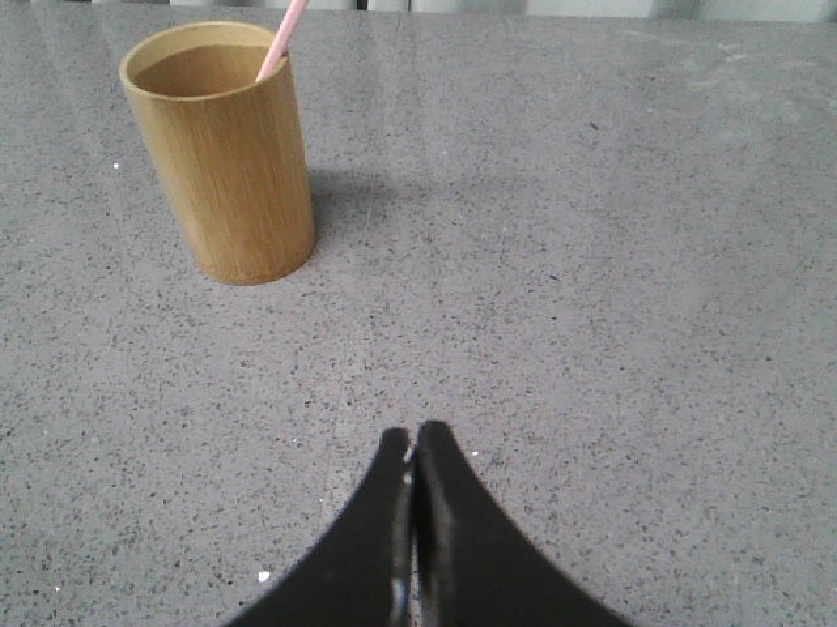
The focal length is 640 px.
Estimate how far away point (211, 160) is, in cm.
32.0
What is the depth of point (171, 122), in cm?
30.5
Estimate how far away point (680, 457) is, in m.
0.32
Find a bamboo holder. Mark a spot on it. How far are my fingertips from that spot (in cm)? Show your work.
Where the fingertips would meet: at (431, 474), depth ≈ 11.7 cm
Bamboo holder: at (222, 136), depth ≈ 31.2 cm
Forward = object depth − fingertip depth = 31.2 − 11.7 = 19.5 cm
Right of the fingertips ≈ -9.5 cm
Down from the fingertips ≈ -11.0 cm
Straight-line distance = √(forward² + right² + down²) = √(19.5² + (-9.5)² + (-11.0)²) = 24.3 cm
